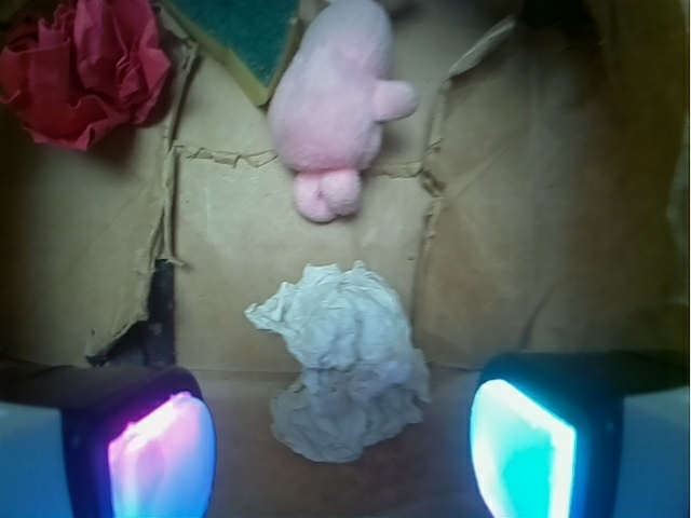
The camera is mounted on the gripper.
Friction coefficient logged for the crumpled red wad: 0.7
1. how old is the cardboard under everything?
Can't tell from the photo.
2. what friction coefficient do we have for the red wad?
The red wad's logged friction coefficient is 0.7.
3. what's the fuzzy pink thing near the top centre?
It looks like a small pink plush toy.
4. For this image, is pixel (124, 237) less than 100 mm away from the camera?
No
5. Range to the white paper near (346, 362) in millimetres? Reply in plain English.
The white paper near (346, 362) has a depth from the camera of 107 mm.
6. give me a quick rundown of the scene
The view is down onto worn, torn brown cardboard, with two glowing gripper fingers at the bottom corners. A crumpled whitish wad that looks like paper sits between and just above them. Further up are a pink plush toy, a crumpled red wad and part of a green and yellow sponge.
